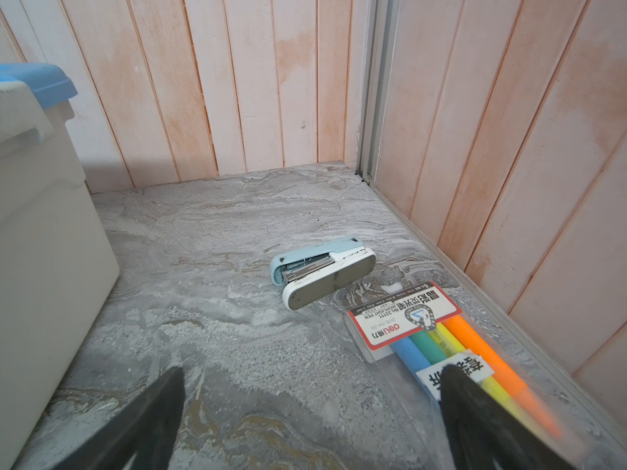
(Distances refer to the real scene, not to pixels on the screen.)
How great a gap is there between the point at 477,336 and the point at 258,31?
1.476 feet

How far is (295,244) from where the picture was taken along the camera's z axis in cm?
32.0

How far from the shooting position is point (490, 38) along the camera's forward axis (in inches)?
10.68

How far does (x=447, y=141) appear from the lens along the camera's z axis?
1.142 feet

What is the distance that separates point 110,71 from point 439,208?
498 mm

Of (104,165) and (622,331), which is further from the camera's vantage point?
(104,165)

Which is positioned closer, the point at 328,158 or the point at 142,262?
the point at 142,262

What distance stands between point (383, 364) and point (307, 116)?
0.396 m

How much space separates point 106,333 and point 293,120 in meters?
0.384

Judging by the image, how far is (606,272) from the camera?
0.218 m

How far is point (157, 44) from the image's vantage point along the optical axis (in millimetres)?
358

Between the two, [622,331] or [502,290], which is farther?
[502,290]

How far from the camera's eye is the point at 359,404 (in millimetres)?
187

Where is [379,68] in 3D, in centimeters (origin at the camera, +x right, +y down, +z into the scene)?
(10.7, -25.6, 42.6)

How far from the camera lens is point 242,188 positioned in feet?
1.412

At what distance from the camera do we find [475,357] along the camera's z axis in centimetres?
19.3

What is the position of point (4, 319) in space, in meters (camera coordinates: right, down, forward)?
(-0.184, 0.047, 0.154)
